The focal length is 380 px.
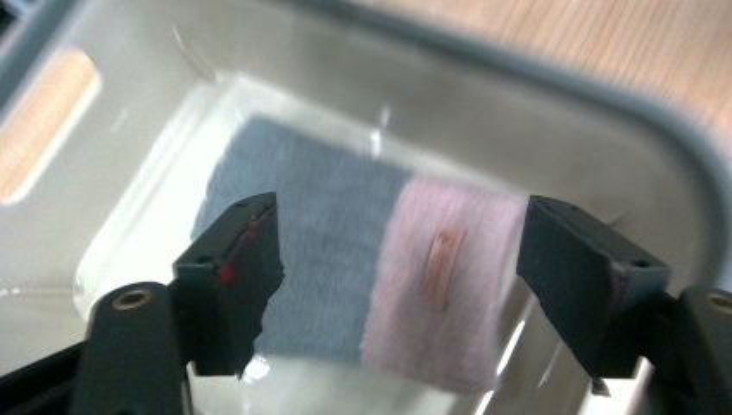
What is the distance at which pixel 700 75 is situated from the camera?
190 mm

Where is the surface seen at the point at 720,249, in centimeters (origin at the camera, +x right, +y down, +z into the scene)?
(9.0, 1.1, 9.4)

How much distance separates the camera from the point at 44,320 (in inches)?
7.66

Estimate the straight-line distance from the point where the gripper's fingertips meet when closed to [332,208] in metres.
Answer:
0.073

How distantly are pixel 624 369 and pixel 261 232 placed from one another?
84 mm

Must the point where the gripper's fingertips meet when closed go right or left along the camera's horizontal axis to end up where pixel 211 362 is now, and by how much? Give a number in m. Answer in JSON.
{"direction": "left", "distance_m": 0.041}

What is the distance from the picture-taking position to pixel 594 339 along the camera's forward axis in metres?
0.077

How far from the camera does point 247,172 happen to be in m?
0.195

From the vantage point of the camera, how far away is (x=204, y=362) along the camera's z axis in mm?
76

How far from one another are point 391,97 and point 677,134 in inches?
4.17

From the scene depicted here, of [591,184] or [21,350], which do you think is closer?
[591,184]

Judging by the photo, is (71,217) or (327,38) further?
(71,217)

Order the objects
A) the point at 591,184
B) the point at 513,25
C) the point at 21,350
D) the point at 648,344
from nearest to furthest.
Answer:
1. the point at 648,344
2. the point at 591,184
3. the point at 21,350
4. the point at 513,25

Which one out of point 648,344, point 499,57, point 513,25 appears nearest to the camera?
point 648,344

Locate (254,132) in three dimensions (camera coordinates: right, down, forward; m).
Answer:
(-0.059, -0.040, 0.197)

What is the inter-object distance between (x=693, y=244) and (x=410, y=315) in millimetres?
96

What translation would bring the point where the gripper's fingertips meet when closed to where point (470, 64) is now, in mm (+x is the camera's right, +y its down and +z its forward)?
(26, -55, 12)

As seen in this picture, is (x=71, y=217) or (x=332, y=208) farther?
(x=71, y=217)

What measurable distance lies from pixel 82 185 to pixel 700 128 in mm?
269

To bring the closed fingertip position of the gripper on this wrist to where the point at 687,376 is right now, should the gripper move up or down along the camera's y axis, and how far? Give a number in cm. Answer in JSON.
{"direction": "down", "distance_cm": 2.0}

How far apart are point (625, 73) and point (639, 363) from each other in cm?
17.9

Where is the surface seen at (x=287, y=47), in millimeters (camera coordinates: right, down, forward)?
(-37, -76, 178)

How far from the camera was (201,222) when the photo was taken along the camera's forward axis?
0.199 metres

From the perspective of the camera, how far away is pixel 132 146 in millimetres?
221

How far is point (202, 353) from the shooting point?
0.075 m

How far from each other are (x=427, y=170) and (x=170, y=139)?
16.1 centimetres

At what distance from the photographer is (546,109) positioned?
12.6cm
